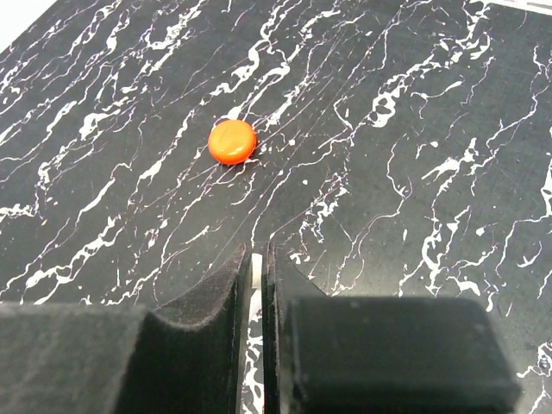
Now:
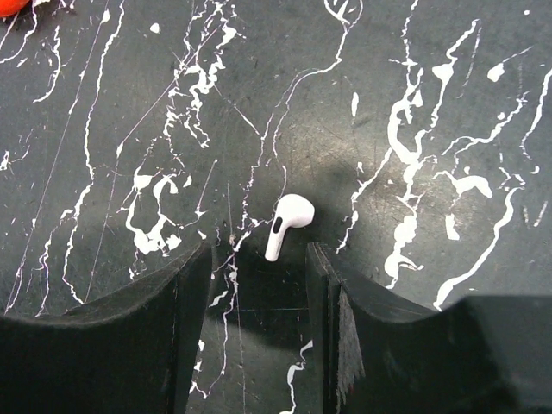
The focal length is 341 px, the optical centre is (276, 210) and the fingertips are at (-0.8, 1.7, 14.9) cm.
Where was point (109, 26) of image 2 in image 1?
[281, 177]
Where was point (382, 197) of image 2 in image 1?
[417, 285]
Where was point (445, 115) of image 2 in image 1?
[453, 247]
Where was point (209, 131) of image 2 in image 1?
[324, 235]
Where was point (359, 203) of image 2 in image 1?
[403, 286]
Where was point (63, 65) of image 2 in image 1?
[252, 190]
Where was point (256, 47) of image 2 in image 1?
[356, 199]
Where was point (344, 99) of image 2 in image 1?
[399, 231]
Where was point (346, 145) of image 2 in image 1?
[399, 254]
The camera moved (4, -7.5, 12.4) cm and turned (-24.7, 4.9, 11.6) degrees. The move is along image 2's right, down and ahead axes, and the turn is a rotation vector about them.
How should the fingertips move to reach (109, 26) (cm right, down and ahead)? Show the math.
In image 1: (281, 177)
Lens distortion: small
Without the rotation = (281, 177) rotated by (24.7, -4.9, -11.6) degrees = (226, 15)
Shift in x = 226 - 109 = 117 px
Pixels from centre = 226 - 276 = -50 px
Depth = (focal length × move right - pixels from centre × move ahead) / shift = (341 × 4 - (-50) × 12.4) / 117 = (1364 - (-620)) / 117 = 1984 / 117 = 17.0 cm
Right of the camera ≈ -8.4 cm
Down from the camera ≈ -9.4 cm
Offset = (right, down, depth) - fingertips = (-8.4, -9.4, 17.0) - (-0.8, 1.7, 14.9) = (-7.6, -11.1, 2.1) cm
Between the fingers? no
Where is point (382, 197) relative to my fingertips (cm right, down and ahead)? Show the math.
In image 1: (417, 285)
Lens distortion: small
Without the rotation = (417, 285) rotated by (24.7, -4.9, -11.6) degrees = (383, 110)
Shift in y = 110 - 197 = -87 px
Pixels from centre = 110 - 210 = -100 px
Depth = (focal length × move down - pixels from centre × move ahead) / shift = (341 × (-7.5) - (-100) × 12.4) / (-87) = (-2557.5 - (-1240)) / (-87) = -1317.5 / (-87) = 15.1 cm
Right of the camera = (x - centre x) × depth / focal length = (382 - 276) × 15.1 / 341 = 4.7 cm
Down from the camera = (y - centre y) × depth / focal length = (197 - 210) × 15.1 / 341 = -0.6 cm
Offset = (right, down, depth) - fingertips = (4.7, -0.6, 15.1) - (-0.8, 1.7, 14.9) = (5.5, -2.3, 0.2) cm
Between the fingers? no
